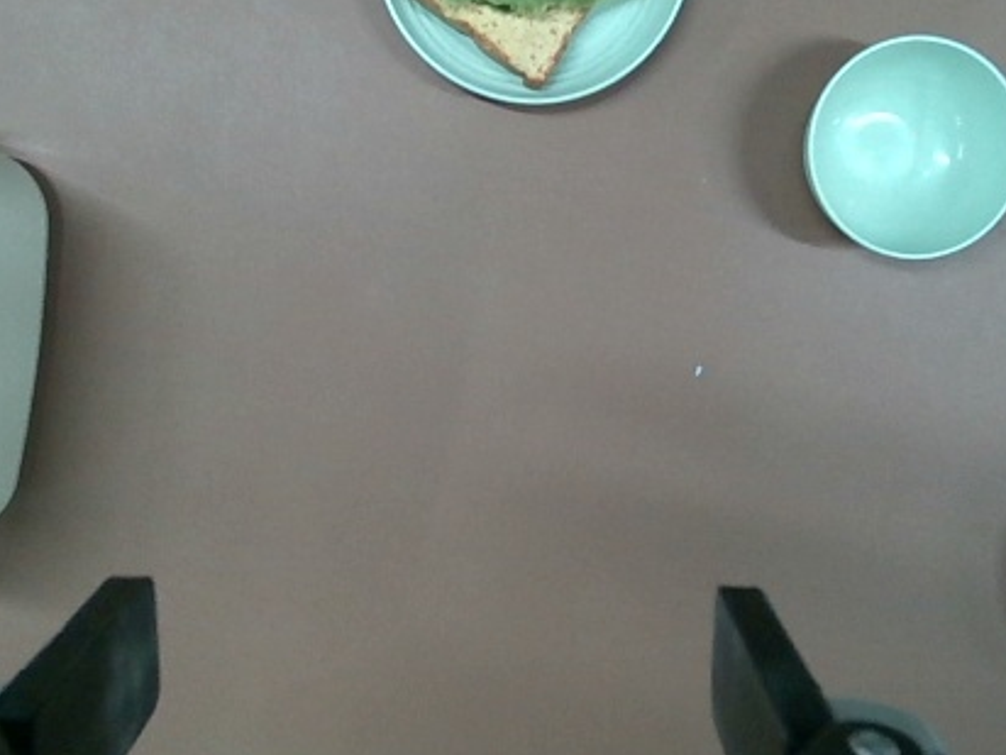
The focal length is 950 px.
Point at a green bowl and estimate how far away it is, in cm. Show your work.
Position in the image: (914, 152)
Edge pixels: (916, 37), (916, 257)
Apparent size = 257 - 37 = 220 px
True size: about 13.7 cm
Distance = focal length * true size / apparent size = 950 * 13.7 / 220 = 59.2 cm
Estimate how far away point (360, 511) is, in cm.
63.3
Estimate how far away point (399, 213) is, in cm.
62.2
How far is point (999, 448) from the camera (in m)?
0.639
